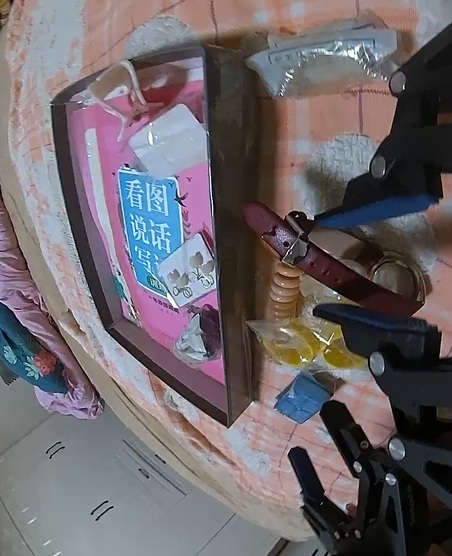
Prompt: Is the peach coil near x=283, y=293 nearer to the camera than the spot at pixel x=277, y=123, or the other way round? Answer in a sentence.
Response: Out of the spot at pixel x=277, y=123 and the peach coil near x=283, y=293, closest to the camera is the spot at pixel x=277, y=123.

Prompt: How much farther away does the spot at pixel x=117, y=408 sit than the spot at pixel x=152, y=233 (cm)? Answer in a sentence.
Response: Seen from the camera, the spot at pixel x=117, y=408 lies further off than the spot at pixel x=152, y=233 by about 104.2cm.

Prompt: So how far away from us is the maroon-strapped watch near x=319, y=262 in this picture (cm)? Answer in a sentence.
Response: The maroon-strapped watch near x=319, y=262 has a depth from the camera of 11.7cm.

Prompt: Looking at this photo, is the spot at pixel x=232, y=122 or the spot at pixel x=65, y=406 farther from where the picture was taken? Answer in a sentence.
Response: Ranking the spot at pixel x=232, y=122 and the spot at pixel x=65, y=406 by depth, the farther comes out as the spot at pixel x=65, y=406.

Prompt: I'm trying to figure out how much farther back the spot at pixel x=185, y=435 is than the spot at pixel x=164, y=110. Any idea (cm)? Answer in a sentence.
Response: The extra depth of the spot at pixel x=185, y=435 over the spot at pixel x=164, y=110 is 32.2cm.

